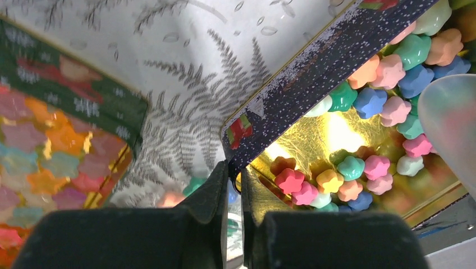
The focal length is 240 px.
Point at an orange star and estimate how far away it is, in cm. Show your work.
Position in the image: (447, 45)
Opposite edges: (431, 43), (459, 51)
Span in pixels = √((459 − 431)² + (51 − 43)²) = 29 px
Actual span ≈ 1.9 cm
Distance from the camera = focal length × actual span ÷ span in pixels = 240 × 1.9 ÷ 29 = 15.7 cm
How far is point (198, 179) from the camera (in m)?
0.201
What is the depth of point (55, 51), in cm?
12.7
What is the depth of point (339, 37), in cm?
13.0
